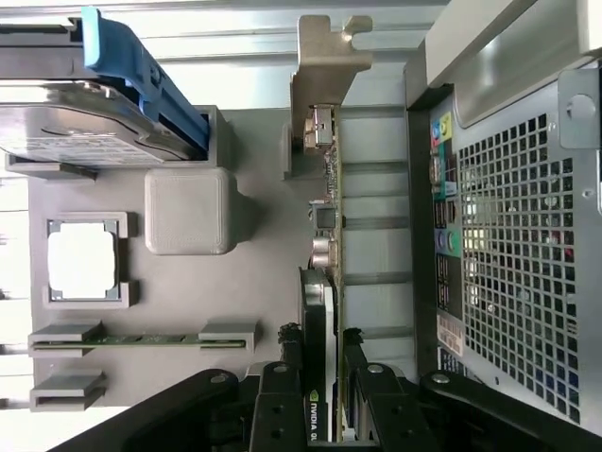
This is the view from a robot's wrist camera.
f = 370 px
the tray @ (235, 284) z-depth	26 centimetres
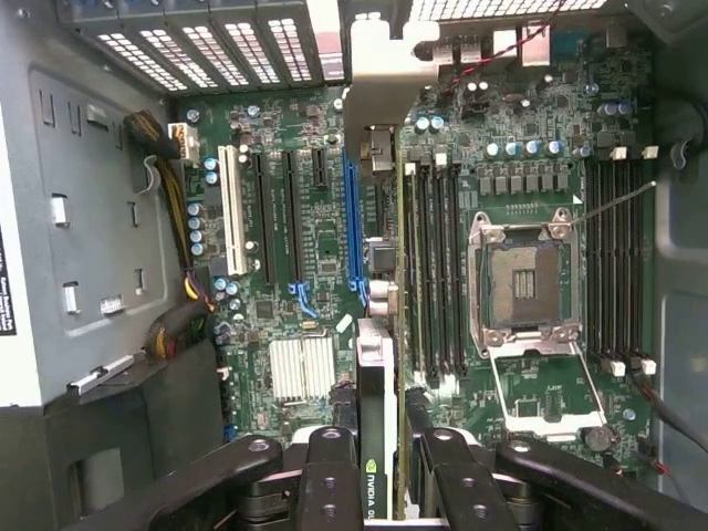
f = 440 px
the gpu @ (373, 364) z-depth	13 centimetres
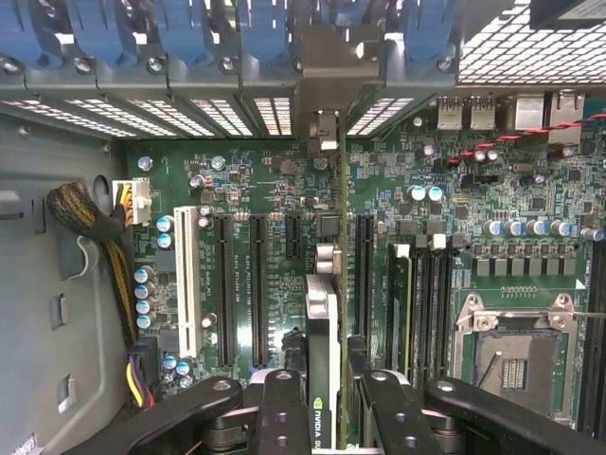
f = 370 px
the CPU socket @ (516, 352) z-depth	23 centimetres
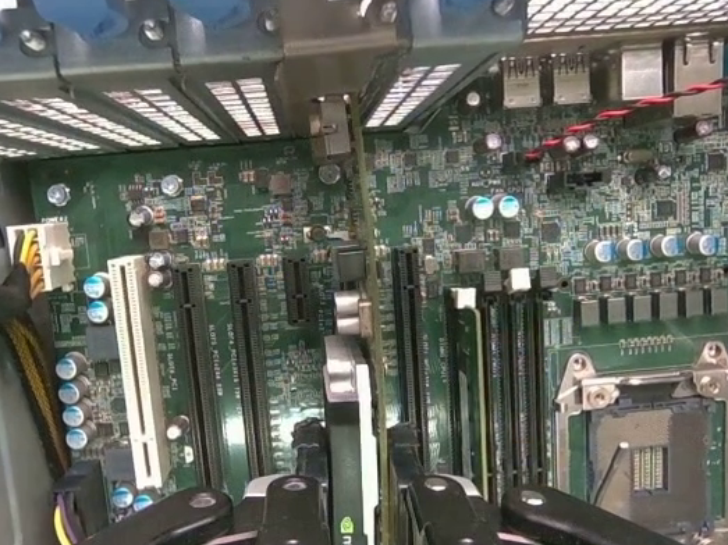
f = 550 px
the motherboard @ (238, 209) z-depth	20 centimetres
